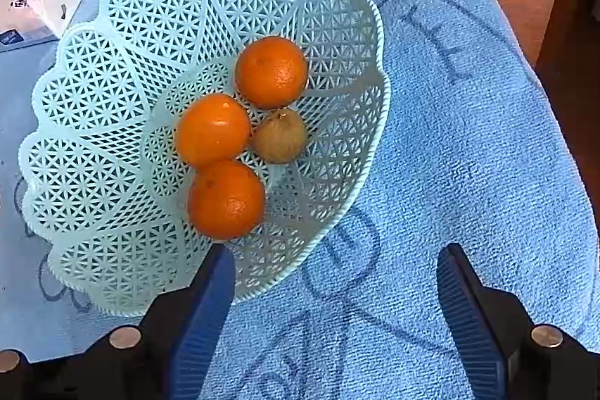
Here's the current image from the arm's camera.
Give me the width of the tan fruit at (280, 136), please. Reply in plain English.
From the image, the width of the tan fruit at (280, 136) is estimated at 28 mm.
